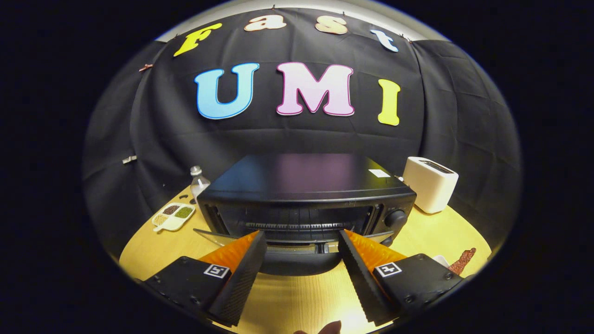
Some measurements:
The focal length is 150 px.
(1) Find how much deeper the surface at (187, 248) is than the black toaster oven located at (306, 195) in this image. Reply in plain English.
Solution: Depth difference is 6.4 centimeters.
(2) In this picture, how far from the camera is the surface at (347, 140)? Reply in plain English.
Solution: The surface at (347, 140) sits about 68.3 centimeters away.
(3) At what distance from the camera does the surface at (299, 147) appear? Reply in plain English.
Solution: It's about 67.8 centimeters away.
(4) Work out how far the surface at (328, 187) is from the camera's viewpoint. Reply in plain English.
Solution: 20.4 centimeters or so.
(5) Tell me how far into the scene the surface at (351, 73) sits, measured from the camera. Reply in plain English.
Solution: 54.8 centimeters, roughly.
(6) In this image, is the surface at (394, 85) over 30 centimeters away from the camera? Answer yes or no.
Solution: Yes.
